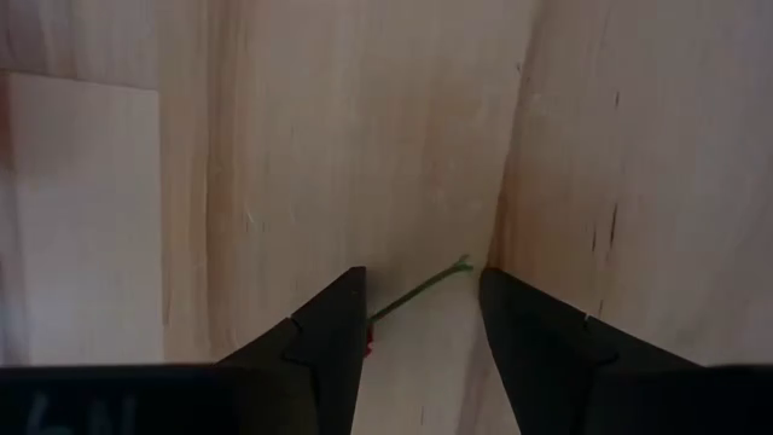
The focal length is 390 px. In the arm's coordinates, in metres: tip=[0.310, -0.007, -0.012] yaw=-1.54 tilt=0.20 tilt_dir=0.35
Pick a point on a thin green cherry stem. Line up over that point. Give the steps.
Thin green cherry stem: at (424, 284)
Going straight down, the gripper lands at: (425, 286)
Gap right in the image ≈ 0.000 m
Gap up in the image ≈ 0.001 m
Image right, in the arm's axes = (cos(yaw), sin(yaw)) = (cos(-1.54), sin(-1.54)) = (0.031, -1.000)
Image up, in the arm's axes = (-sin(yaw), cos(yaw)) = (1.000, 0.031)
Move = gap right × image right + gap up × image up = 0.000 × (0.031, -1.000) + 0.001 × (1.000, 0.031) = (0.001, 0.000) m
New position = tip + move = (0.310, -0.007) + (0.001, 0.000) = (0.311, -0.007) m
Length of the move = √(0.001² + 0.000²) = 0.001 m
Lined up before moving (within 0.02 m)? 0.001 < 0.02, so yes
